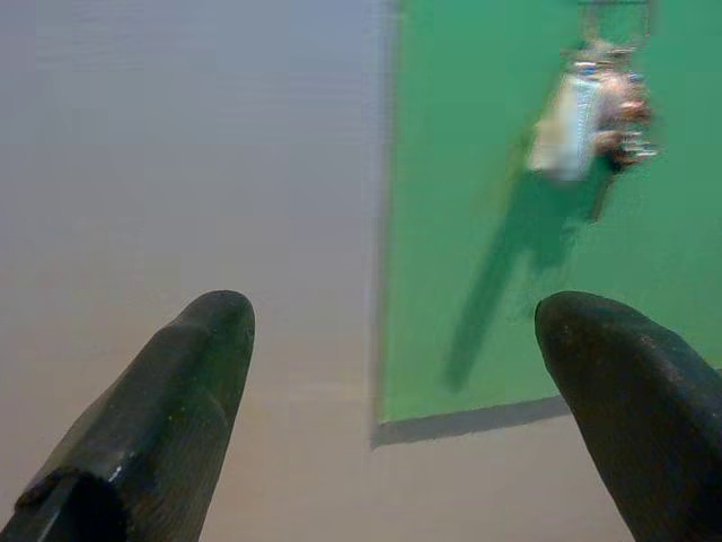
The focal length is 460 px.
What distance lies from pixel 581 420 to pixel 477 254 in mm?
191

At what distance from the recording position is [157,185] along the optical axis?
0.712 feet

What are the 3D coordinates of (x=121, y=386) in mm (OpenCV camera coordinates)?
(-34, 16, 64)

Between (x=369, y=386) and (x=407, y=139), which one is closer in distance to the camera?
(x=407, y=139)

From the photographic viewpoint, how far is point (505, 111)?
0.223 meters

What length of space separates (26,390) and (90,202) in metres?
0.137

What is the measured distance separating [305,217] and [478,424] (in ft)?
0.816

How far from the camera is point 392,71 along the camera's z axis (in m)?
0.204

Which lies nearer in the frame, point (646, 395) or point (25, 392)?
point (646, 395)

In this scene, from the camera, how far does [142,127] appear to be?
0.656 feet

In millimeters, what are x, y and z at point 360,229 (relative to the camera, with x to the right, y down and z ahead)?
(-2, -23, 254)

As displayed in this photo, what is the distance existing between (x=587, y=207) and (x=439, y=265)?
0.092 meters

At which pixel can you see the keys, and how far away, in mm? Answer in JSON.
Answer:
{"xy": [593, 114], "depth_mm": 209}

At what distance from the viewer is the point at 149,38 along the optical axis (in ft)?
0.595

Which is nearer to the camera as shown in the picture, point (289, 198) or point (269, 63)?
point (269, 63)

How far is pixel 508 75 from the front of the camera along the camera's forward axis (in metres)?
0.213

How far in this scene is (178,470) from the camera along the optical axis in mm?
62

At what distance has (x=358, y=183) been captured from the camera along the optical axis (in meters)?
0.238
